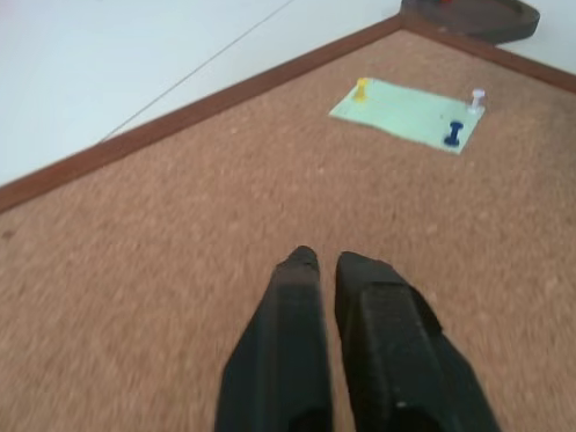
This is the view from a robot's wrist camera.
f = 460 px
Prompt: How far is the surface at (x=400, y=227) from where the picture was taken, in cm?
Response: 19.6 cm

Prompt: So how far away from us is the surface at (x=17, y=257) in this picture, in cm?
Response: 19.1 cm

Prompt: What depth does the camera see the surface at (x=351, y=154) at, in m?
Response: 0.233 m

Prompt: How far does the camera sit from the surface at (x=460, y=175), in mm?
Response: 219 mm

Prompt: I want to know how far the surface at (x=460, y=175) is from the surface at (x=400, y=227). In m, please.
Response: 0.049 m

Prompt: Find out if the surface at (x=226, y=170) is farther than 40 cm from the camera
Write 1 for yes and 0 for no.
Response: 0

